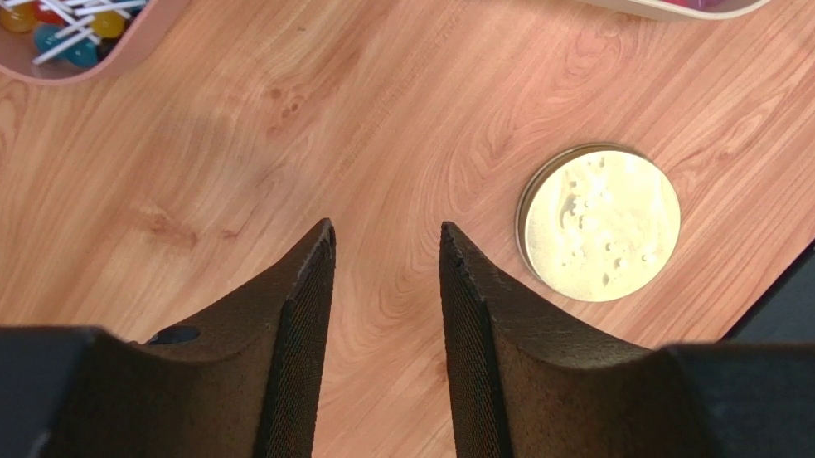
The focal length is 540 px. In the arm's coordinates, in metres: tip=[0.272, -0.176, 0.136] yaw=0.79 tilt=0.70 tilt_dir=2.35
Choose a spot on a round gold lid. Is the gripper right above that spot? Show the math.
Round gold lid: at (599, 224)
Spot straight below the gripper: (386, 156)
Gap right in the picture ≈ 0.110 m
Gap up in the picture ≈ -0.033 m
Picture right, in the arm's axes = (cos(yaw), sin(yaw)) = (cos(0.79), sin(0.79)) = (0.704, 0.710)
Picture up, in the arm's axes = (-sin(yaw), cos(yaw)) = (-0.710, 0.704)
Move = gap right × picture right + gap up × picture up = 0.110 × (0.704, 0.710) + (-0.033) × (-0.710, 0.704) = (0.101, 0.055) m
Target = tip + move = (0.272, -0.176) + (0.101, 0.055) = (0.373, -0.121) m
Distance to move = √(0.101² + 0.055²) = 0.115 m
Lined up (within 0.02 m)? 0.115 ≥ 0.02, so no
